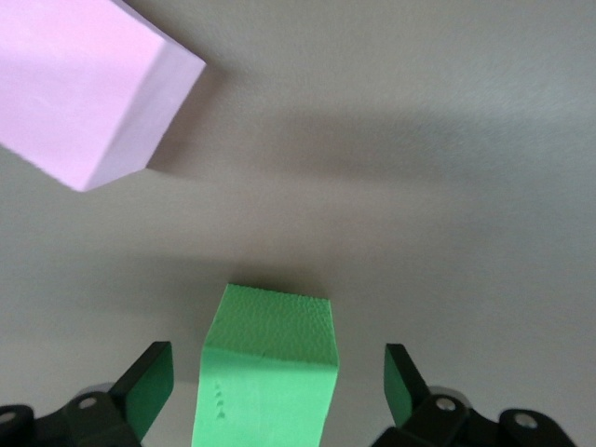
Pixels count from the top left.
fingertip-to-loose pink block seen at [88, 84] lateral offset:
left by 0.060 meters
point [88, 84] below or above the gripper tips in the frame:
above
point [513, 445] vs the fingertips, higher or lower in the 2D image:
lower
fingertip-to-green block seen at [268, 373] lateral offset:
left by 0.003 meters
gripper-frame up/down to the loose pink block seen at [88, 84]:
up by 0.113 meters
